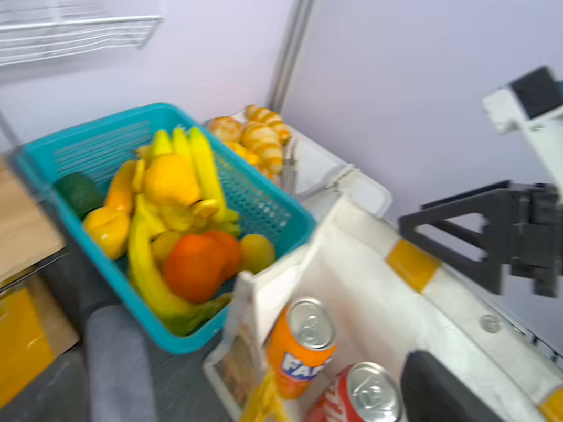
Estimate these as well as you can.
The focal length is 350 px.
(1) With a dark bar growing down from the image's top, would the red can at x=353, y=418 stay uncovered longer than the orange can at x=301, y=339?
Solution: Yes.
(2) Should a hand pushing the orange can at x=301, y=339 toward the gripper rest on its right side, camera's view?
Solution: Yes.
